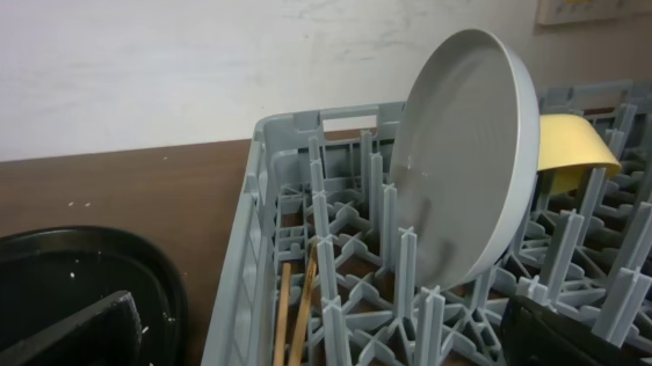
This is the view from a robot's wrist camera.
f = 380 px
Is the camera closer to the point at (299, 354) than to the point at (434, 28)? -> Yes
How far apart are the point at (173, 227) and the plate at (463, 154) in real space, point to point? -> 322 mm
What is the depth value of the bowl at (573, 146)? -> 281 mm
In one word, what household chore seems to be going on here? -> Dishwashing
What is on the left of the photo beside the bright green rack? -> The rack is grey; a black tray is beside it.
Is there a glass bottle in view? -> No.
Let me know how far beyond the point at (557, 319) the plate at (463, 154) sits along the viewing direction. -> 201 mm
